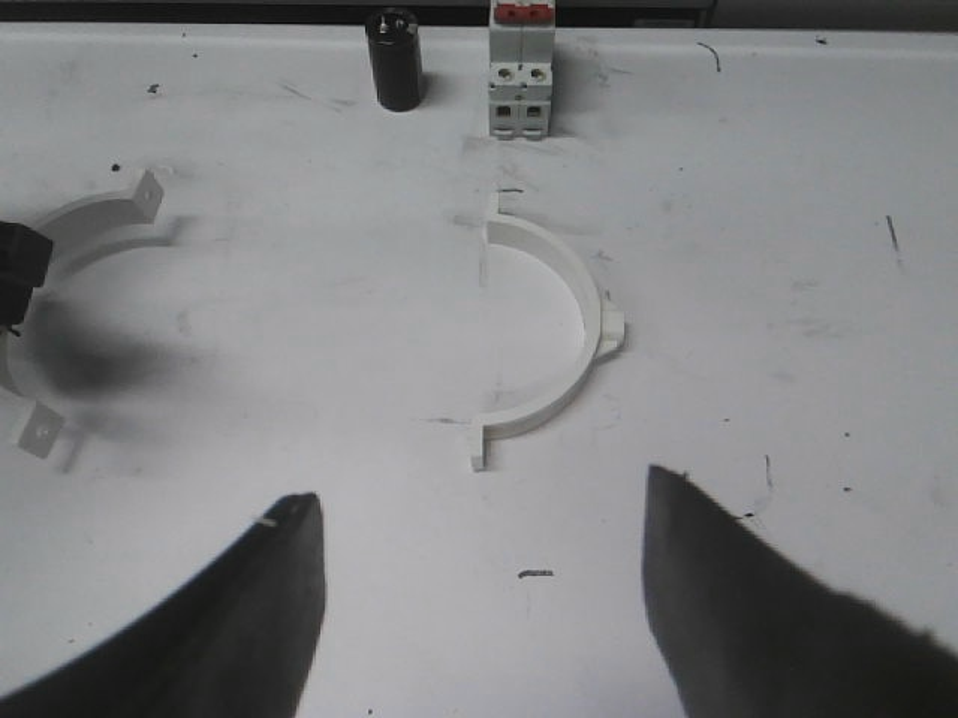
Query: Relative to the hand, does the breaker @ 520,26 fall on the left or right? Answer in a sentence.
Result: For alignment with the breaker @ 520,26, the direction of travel is right.
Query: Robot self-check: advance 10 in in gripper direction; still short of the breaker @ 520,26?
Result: Yes.
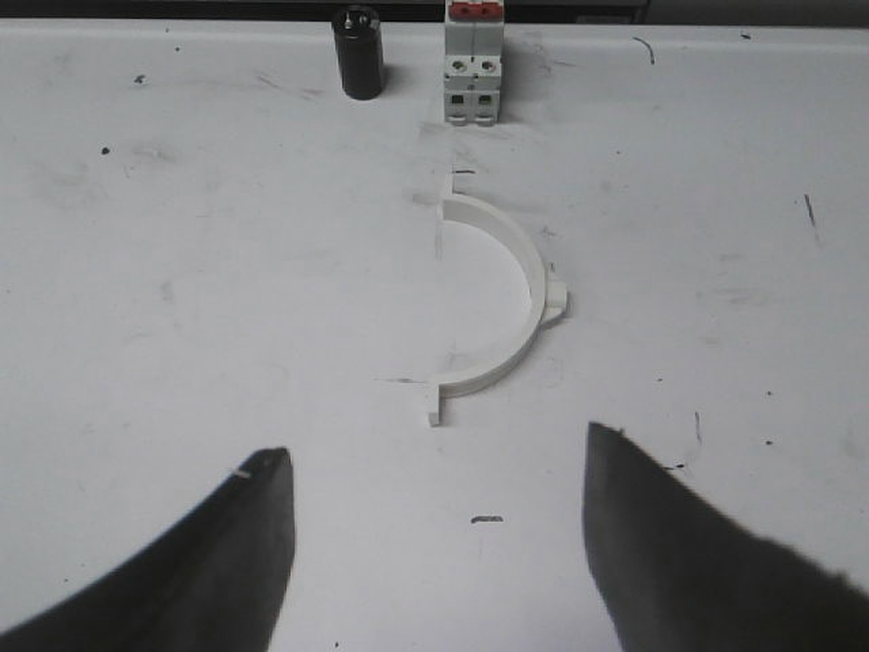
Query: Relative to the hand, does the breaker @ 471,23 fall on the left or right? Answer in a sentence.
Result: For alignment with the breaker @ 471,23, the direction of travel is right.
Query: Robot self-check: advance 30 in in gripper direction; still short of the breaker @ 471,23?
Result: No.
